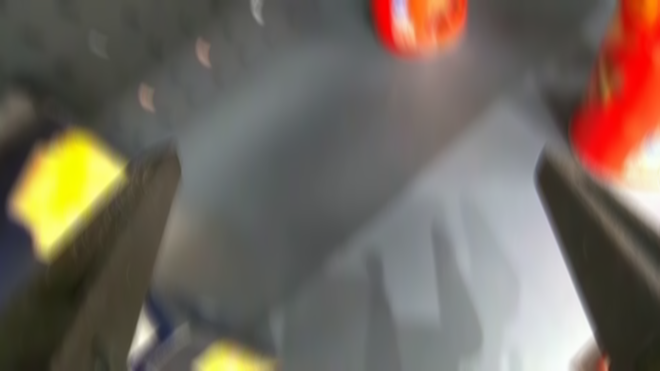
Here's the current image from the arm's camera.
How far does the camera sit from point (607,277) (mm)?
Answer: 94 millimeters
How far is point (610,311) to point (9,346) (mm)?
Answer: 109 millimeters
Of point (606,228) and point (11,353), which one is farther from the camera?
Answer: point (606,228)
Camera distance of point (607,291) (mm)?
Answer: 94 millimeters
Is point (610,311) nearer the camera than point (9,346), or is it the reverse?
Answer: point (9,346)
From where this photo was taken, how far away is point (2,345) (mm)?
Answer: 67 millimeters
